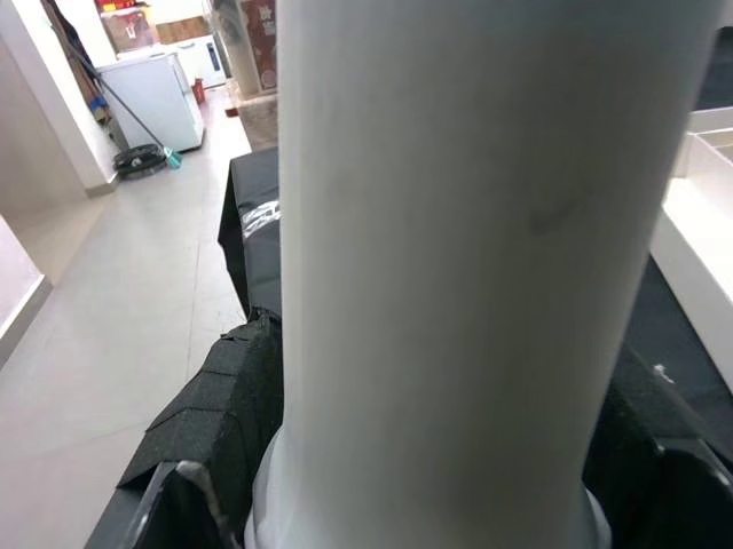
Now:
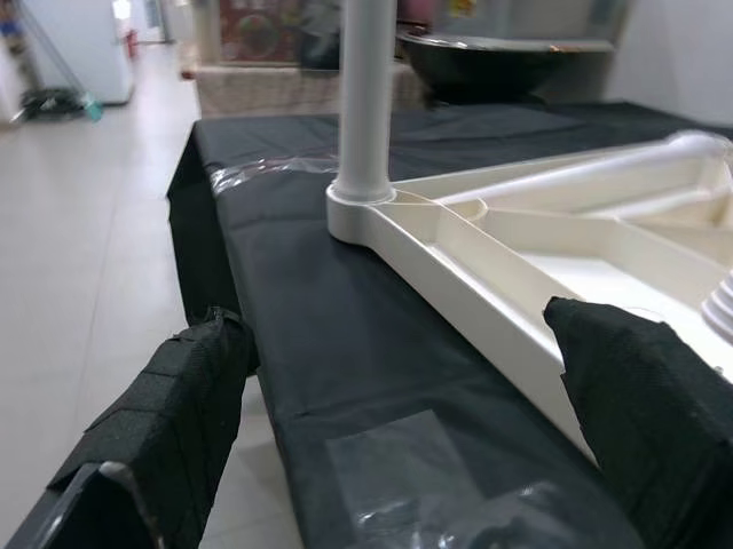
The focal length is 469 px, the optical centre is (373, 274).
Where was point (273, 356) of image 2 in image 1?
hidden
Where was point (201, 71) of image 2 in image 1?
[243, 106]
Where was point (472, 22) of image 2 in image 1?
out of view
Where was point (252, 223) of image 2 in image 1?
[274, 272]
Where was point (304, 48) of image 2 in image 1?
hidden
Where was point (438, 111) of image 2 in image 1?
hidden
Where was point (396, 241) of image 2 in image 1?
hidden
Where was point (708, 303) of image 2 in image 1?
out of view
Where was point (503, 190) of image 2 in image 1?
hidden
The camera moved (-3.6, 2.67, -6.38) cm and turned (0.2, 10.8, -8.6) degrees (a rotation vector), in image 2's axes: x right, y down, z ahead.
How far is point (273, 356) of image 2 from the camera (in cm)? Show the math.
Same point in image 1: hidden, so can't triangulate
Depth by eye ≈ 26.5 cm
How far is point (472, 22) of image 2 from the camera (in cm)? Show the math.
Same point in image 1: out of view, so can't triangulate
Depth by eye ≈ 93.5 cm
